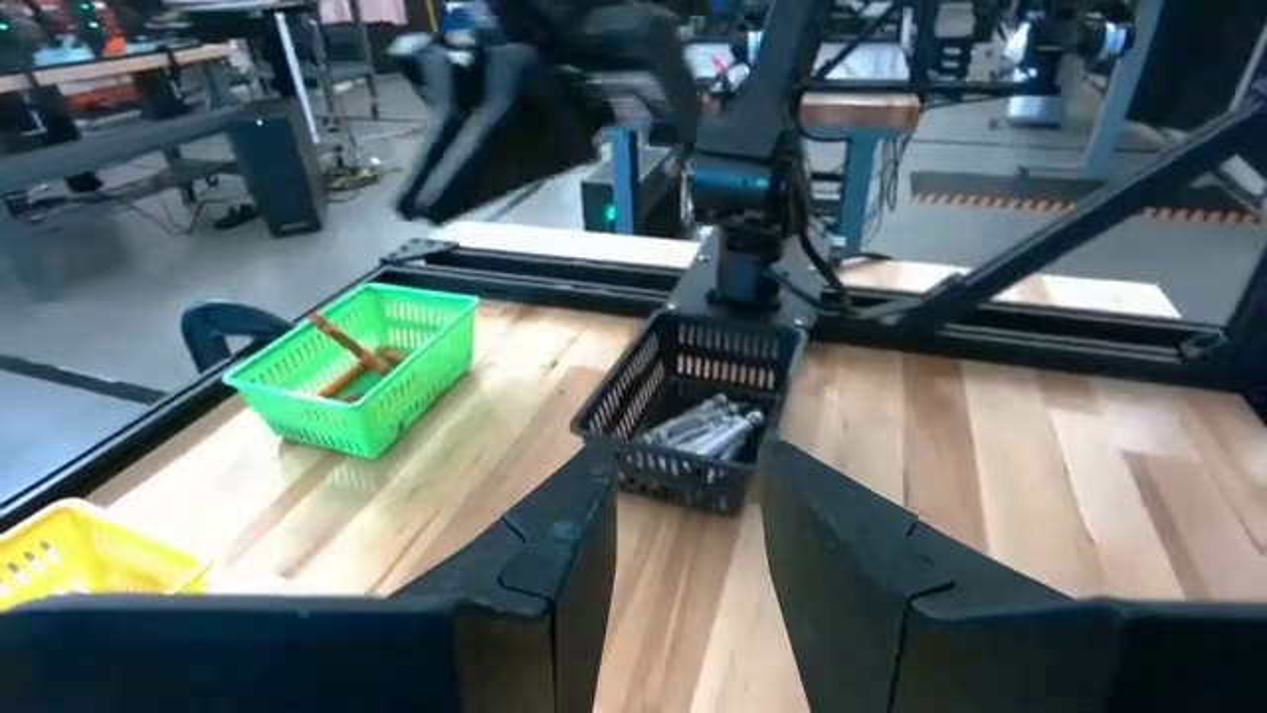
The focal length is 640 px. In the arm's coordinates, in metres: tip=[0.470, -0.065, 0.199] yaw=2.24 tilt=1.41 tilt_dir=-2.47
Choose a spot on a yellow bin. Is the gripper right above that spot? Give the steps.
Yellow bin: at (72, 553)
Where the gripper would land: below the picture
Offset right in the picture ≈ -0.306 m
Offset up in the picture ≈ 0.149 m
Picture right, in the arm's axes = (cos(yaw), sin(yaw)) = (cos(2.24), sin(2.24)) = (-0.620, 0.784)
Picture up, in the arm's axes = (-sin(yaw), cos(yaw)) = (-0.784, -0.620)
Move = offset right × picture right + offset up × picture up = -0.306 × (-0.620, 0.784) + 0.149 × (-0.784, -0.620) = (0.073, -0.332) m
Target = tip + move = (0.470, -0.065) + (0.073, -0.332) = (0.543, -0.397) m
Distance to move = √(0.073² + (-0.332)²) = 0.340 m
Lined up (within 0.02 m)? 0.340 ≥ 0.02, so no
